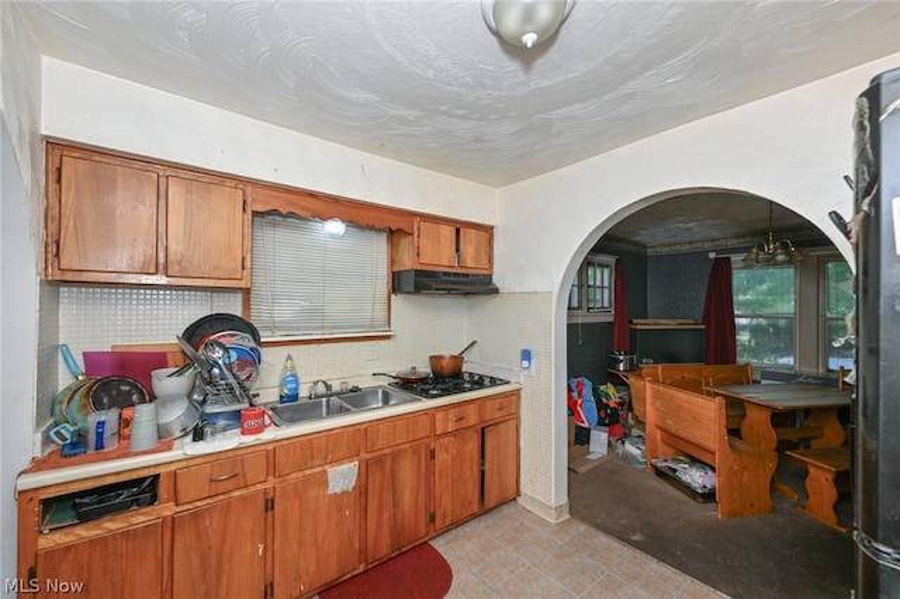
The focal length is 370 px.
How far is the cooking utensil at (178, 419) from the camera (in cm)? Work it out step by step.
Edges: (156, 416), (201, 416)
True size ≈ 19.9 cm
Size in pixels = 201 − 156 = 45 px
Distance = focal length × true size / size in pixels = 370 × 19.9 / 45 = 163.6 cm
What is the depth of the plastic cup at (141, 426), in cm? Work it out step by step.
Edges: (143, 403), (143, 450)
True size ≈ 19.4 cm
Size in pixels = 450 − 403 = 47 px
Distance = focal length × true size / size in pixels = 370 × 19.4 / 47 = 152.7 cm
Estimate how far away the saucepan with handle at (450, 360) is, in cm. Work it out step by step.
Edges: (428, 360), (477, 342)
True size ≈ 39.3 cm
Size in pixels = √((477 − 428)² + (360 − 342)²) = 52 px
Distance = focal length × true size / size in pixels = 370 × 39.3 / 52 = 279.6 cm
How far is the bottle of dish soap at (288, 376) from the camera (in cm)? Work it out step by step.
Edges: (289, 354), (289, 403)
True size ≈ 29.5 cm
Size in pixels = 403 − 354 = 49 px
Distance = focal length × true size / size in pixels = 370 × 29.5 / 49 = 222.8 cm
